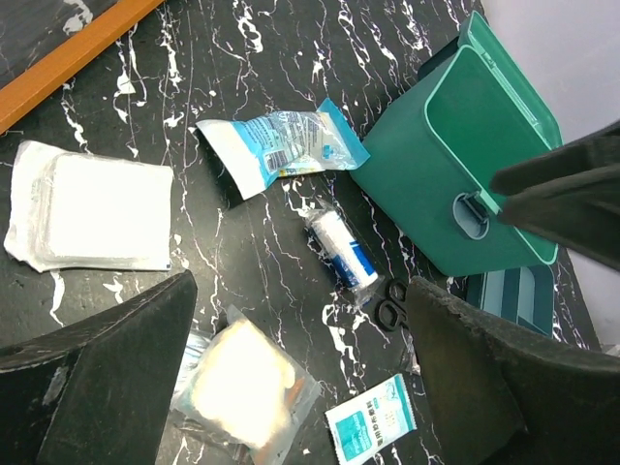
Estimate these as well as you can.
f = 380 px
The camera's distance to the surface at 394,282 comes out to 43.0 cm.
In camera coordinates, the surface at 553,132 has a depth of 55.0 cm.
Going straight from the surface at 394,282 to the surface at 125,105 covers 32.3 cm.
The Euclidean distance from the surface at 543,197 to the surface at 439,402 measures 11.9 cm.
